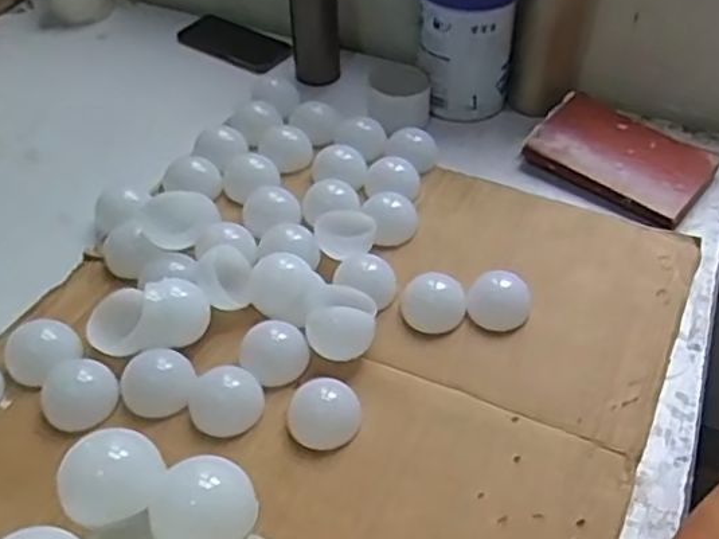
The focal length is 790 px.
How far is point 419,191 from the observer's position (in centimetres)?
92.5

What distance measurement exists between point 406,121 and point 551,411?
0.453 meters

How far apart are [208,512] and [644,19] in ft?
2.632

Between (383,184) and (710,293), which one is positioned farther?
(383,184)

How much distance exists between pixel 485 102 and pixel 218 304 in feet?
1.537

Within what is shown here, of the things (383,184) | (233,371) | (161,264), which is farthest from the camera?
(383,184)

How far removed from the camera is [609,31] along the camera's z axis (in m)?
0.993

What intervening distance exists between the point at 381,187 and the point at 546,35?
29.5cm

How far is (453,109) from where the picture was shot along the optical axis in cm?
104.5

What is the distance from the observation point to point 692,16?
0.956 m

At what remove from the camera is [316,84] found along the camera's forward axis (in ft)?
3.733

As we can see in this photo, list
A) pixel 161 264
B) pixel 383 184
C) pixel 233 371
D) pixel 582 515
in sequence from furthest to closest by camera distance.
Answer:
pixel 383 184
pixel 161 264
pixel 233 371
pixel 582 515

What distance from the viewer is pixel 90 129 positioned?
1034 millimetres

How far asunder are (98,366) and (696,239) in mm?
643

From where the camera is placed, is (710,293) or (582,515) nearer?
(582,515)

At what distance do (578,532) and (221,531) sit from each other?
304 millimetres

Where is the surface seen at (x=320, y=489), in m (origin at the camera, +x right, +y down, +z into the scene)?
(-0.031, 0.188, 0.671)

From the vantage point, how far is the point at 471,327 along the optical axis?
796 mm

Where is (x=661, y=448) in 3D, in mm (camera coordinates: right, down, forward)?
(278, 164, 696)

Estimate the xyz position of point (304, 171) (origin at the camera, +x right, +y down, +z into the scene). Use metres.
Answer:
(-0.063, -0.118, 0.976)

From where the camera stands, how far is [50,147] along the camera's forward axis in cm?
102.0

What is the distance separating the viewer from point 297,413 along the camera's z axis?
2.305 feet

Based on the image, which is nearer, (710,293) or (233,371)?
(233,371)
